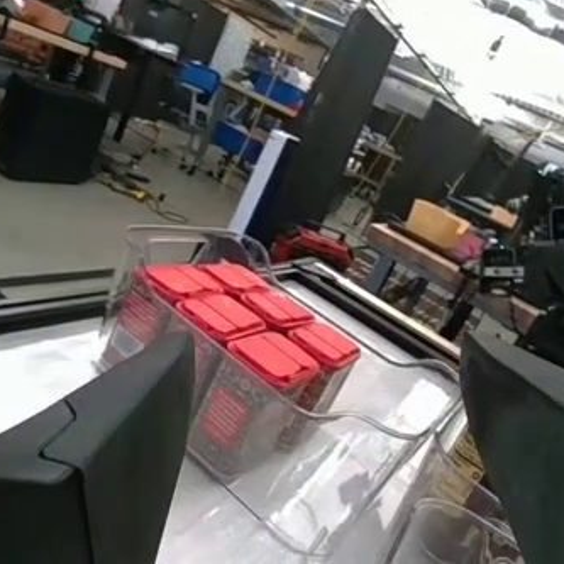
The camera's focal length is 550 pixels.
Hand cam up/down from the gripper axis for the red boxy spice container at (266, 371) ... down
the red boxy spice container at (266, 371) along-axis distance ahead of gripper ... 20 centimetres
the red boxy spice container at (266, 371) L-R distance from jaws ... left 2 centimetres
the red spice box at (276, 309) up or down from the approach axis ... down
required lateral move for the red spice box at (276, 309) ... left
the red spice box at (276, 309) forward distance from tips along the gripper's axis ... 31 centimetres
